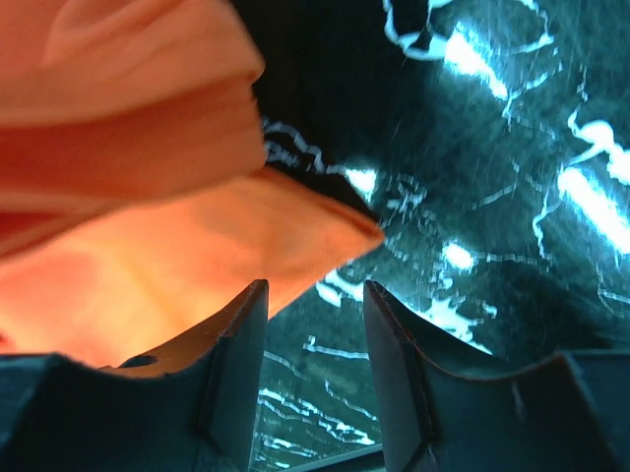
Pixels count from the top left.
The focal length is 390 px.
How much distance separates the camera from point (545, 200)?
1. 129 millimeters
2. 213 millimeters
1

distance from camera to point (510, 69)?
1. 212 millimeters
2. 102 millimeters
3. 49 millimeters
2

Distance of point (201, 152) from the lens?
1. 111 millimeters
2. 53 millimeters
1

What is the distance between the camera and point (406, 413)?
1. 134 millimeters
2. 82 millimeters
2

Checking: how far is point (582, 346) from my camera right now?
1. 103 millimeters
2. 182 millimeters
2

Along the camera's optical axis, how much farther is point (403, 153) than point (94, 48)?
1. 45 millimeters
2. 27 millimeters
2

Measure how far point (406, 413) and point (94, 48) are from each other.
1. 63 millimeters
2. 114 millimeters
2

